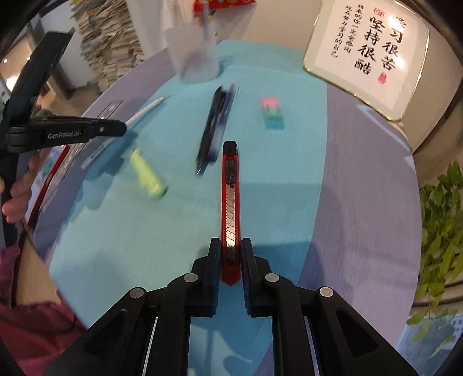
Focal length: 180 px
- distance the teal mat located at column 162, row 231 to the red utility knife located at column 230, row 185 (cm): 6.7
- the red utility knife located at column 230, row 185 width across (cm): 1.4
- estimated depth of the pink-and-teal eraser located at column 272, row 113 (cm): 16.9
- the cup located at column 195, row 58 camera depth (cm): 18.8
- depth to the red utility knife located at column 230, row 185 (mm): 140
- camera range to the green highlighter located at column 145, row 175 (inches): 5.9
